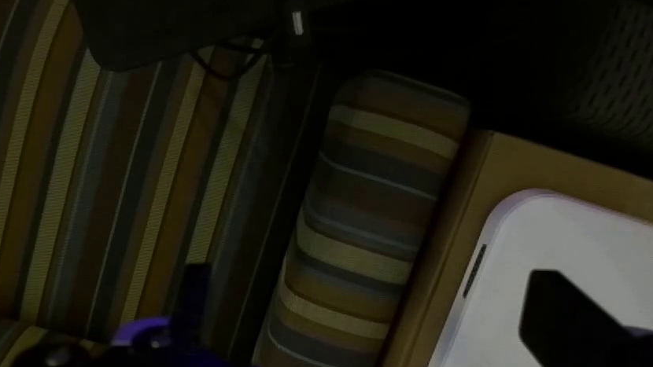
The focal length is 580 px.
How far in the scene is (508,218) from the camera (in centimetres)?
57.2

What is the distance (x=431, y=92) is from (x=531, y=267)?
203 millimetres

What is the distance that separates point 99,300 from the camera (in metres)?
0.809

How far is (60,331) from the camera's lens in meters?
0.812

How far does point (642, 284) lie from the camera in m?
0.580

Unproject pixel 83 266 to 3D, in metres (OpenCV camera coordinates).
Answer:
(-0.352, 0.120, 0.803)

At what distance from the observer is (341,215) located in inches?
24.65

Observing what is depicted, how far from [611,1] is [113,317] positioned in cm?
73.1

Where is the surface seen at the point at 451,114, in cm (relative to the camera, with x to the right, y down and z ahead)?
(12.9, -7.1, 62.3)

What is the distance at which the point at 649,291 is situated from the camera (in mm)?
581

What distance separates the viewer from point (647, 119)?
0.631m

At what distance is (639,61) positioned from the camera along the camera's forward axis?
61.7 centimetres

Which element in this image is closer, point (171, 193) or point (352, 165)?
point (352, 165)

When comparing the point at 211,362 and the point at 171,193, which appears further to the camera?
the point at 171,193

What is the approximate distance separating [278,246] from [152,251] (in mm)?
183

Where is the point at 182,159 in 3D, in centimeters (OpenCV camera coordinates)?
(-20.1, -3.3, 79.5)

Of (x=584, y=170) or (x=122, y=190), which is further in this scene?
(x=122, y=190)

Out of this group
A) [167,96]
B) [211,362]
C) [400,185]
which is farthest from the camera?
[167,96]

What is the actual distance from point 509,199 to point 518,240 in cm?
4.3

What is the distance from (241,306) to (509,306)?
0.395 m

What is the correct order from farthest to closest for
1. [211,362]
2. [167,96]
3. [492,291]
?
[167,96]
[492,291]
[211,362]

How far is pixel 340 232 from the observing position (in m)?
0.626

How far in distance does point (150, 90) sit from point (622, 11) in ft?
1.837
